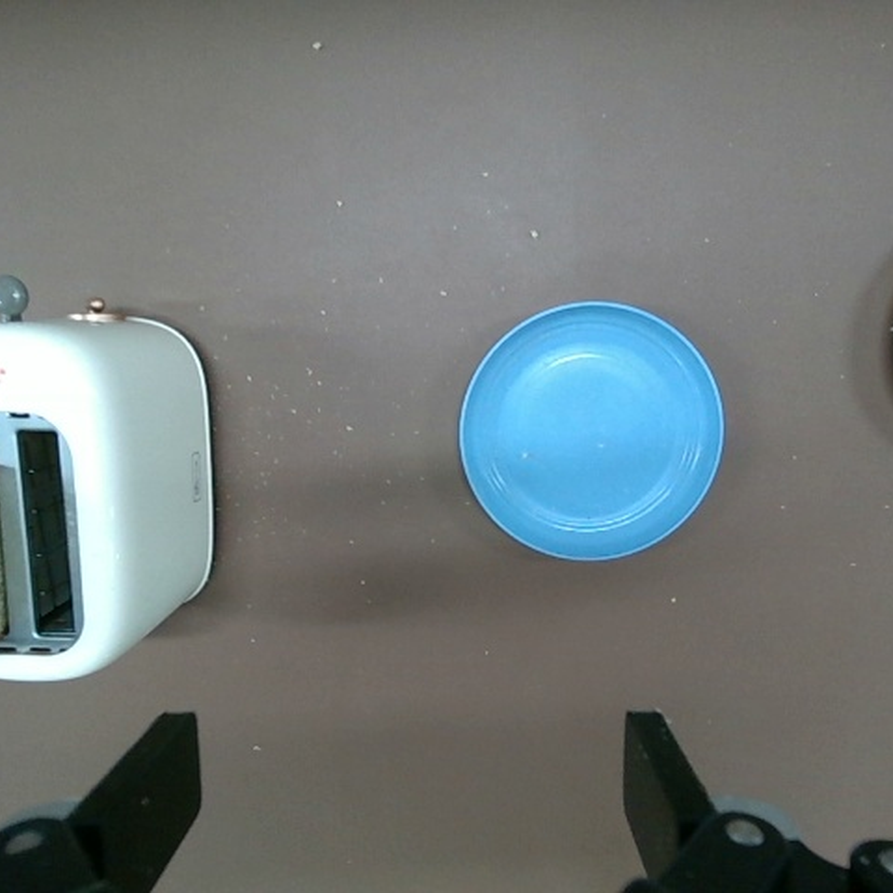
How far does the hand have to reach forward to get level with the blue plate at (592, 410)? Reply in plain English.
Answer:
The gripper's remaining advance to be level with the blue plate at (592, 410) is 0.40 m.
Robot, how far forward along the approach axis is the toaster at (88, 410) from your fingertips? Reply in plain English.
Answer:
Depth-wise, along the approach, the toaster at (88, 410) lies in front of the fingers by 0.26 m.
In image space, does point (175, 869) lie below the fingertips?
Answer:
Yes.
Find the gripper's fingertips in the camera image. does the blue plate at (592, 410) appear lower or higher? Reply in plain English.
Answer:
In the camera image, the blue plate at (592, 410) appears higher than the gripper's fingertips.
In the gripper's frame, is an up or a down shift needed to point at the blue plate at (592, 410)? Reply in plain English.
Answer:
For pointing at the blue plate at (592, 410), the required vertical shift in the gripper's own frame is up.
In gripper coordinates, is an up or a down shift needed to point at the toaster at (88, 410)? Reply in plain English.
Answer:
To aim directly at the toaster at (88, 410), the end effector must shift, in its own frame, up.
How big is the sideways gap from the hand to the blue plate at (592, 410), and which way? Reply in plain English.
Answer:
The lateral offset of the blue plate at (592, 410) from the gripper fingertips is 0.11 m to the right.
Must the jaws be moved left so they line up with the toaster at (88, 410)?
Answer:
yes
